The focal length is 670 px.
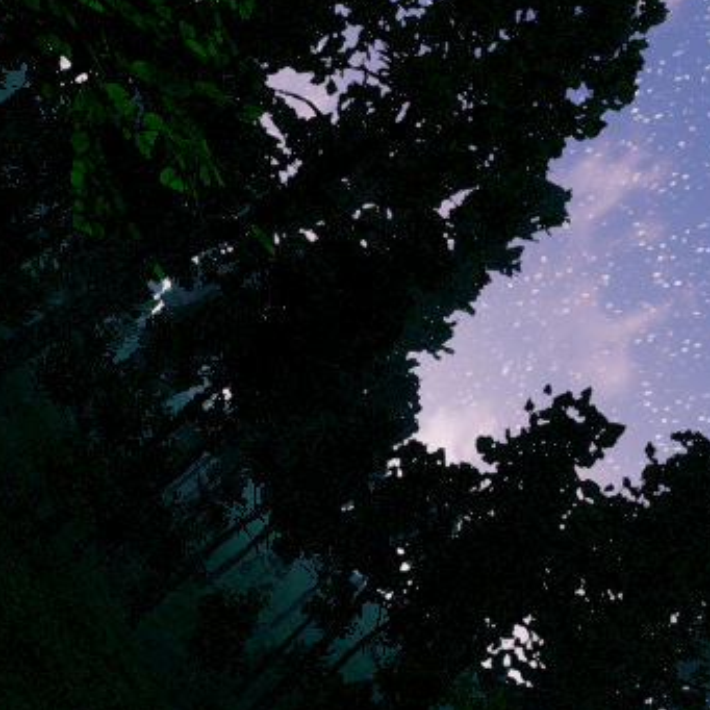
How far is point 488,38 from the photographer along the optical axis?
125 ft

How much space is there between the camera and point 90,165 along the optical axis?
5.89 metres

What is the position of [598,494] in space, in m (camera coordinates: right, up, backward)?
(21.55, -12.50, -64.44)

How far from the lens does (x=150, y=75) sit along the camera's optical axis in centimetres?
768

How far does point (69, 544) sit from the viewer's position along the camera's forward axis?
4067 centimetres

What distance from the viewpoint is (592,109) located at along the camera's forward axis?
42.1 metres

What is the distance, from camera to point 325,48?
111ft

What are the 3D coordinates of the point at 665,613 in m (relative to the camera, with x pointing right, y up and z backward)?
(21.35, -18.06, -50.75)

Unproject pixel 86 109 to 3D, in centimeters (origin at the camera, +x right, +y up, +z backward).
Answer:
(-230, 210, -535)

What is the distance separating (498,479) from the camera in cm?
5451

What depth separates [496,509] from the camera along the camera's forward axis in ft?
164

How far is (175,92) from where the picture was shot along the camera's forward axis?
26.0 ft

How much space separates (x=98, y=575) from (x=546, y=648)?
35.8 metres
